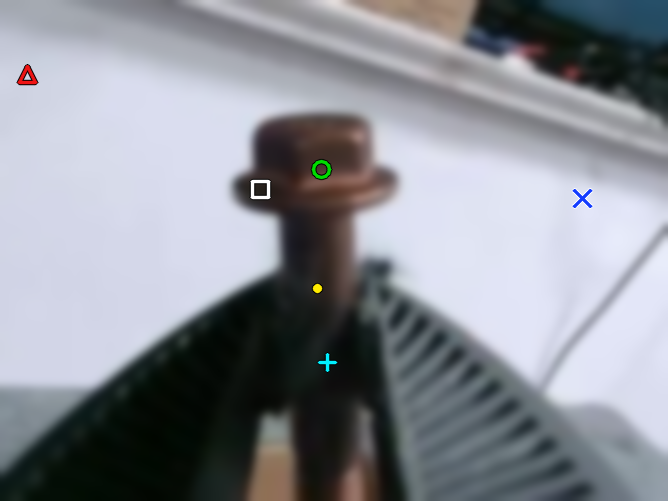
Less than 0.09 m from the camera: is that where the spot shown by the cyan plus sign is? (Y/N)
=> N
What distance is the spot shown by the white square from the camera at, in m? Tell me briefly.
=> Somewhere near 0.117 m.
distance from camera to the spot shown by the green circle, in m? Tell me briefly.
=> Around 0.116 m.
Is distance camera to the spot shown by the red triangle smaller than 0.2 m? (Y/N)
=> N
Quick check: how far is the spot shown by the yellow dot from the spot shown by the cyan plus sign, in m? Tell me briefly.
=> Around 0.010 m.
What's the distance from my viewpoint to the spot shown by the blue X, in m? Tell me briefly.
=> I'd estimate 0.707 m.
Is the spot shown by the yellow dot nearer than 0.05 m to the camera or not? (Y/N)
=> N
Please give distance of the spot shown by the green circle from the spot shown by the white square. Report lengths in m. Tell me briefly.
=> That's roughly 0.009 m.
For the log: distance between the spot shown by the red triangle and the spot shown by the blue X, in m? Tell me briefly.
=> approx 0.445 m
